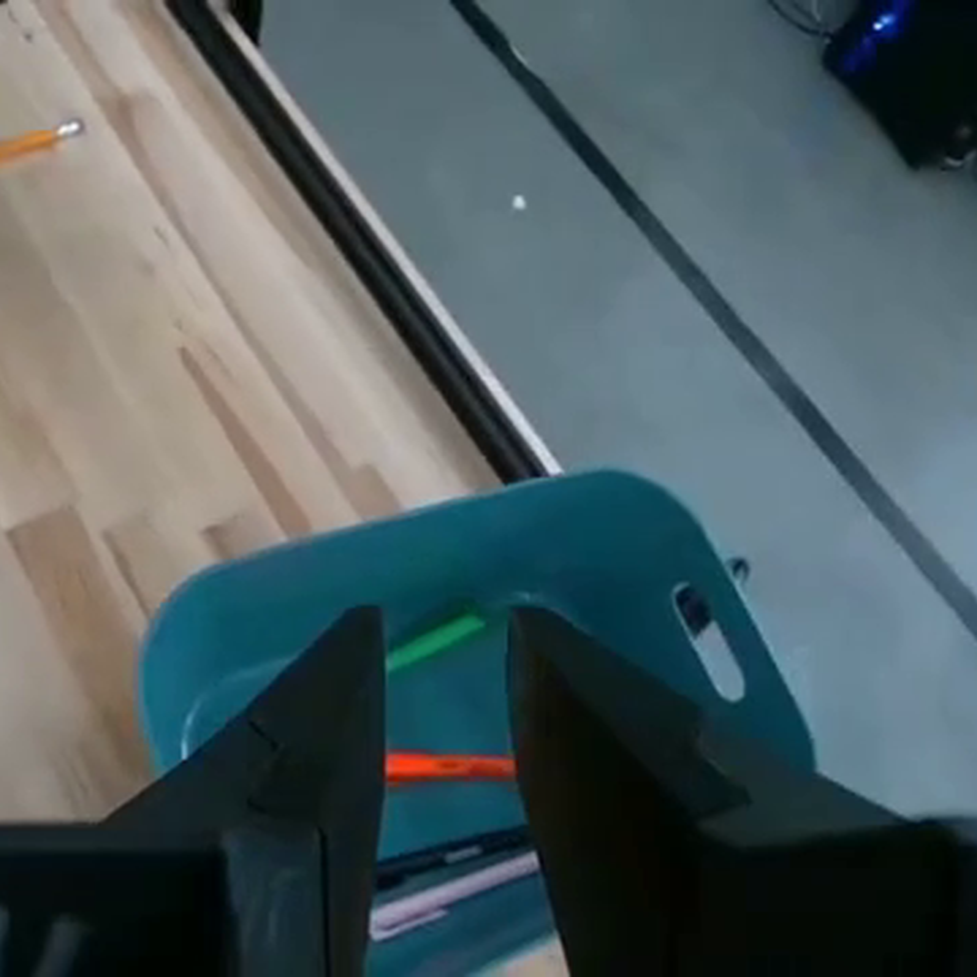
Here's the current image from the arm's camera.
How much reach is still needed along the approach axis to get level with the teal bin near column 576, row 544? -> around 33.6 centimeters
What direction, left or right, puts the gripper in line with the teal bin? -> right
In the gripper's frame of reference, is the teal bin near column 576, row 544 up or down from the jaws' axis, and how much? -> down by 13.6 centimeters
